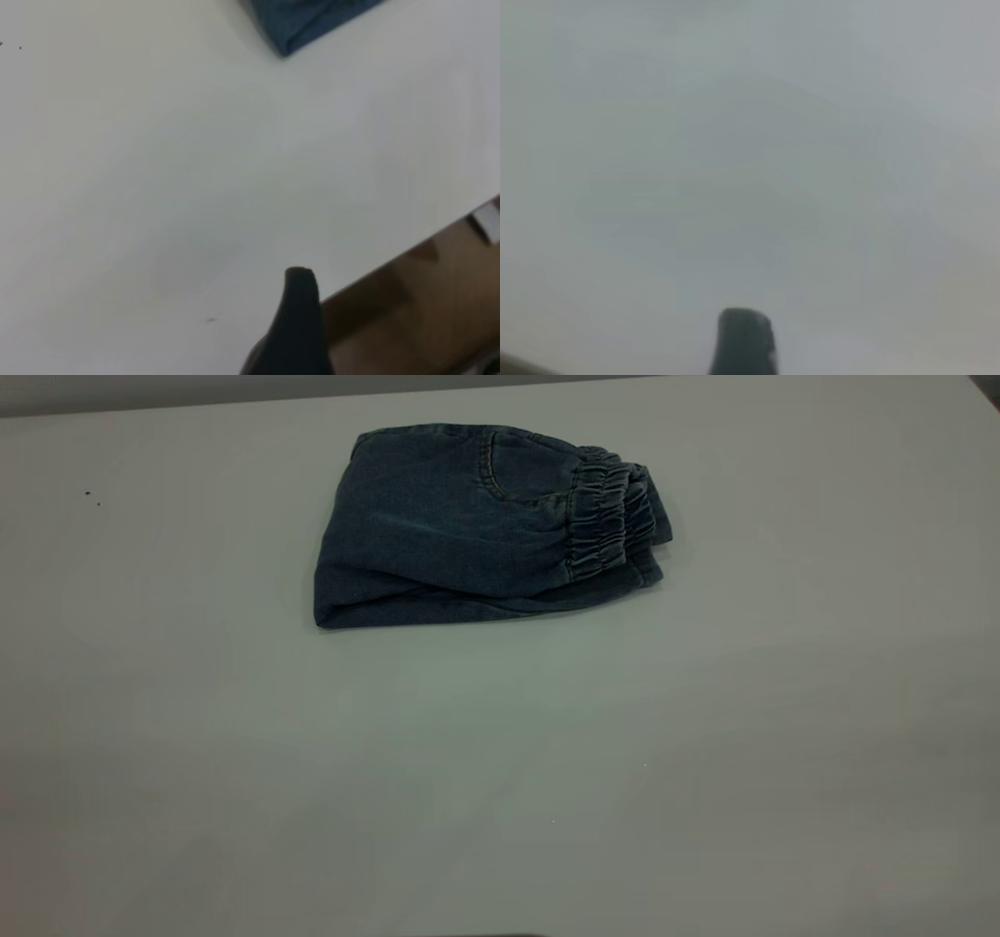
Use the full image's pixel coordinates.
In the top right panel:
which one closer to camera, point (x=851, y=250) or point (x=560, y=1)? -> Point (x=851, y=250).
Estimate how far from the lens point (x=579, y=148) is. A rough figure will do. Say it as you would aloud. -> Five hundred eleven millimetres.
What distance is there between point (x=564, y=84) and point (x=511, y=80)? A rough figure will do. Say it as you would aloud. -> Thirty-six millimetres.
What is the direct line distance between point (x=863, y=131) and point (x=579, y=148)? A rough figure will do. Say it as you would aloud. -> One hundred seventy-eight millimetres.
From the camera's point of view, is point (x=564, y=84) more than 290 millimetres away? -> Yes.
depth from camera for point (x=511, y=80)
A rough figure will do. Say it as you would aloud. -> Five hundred thirty-three millimetres.
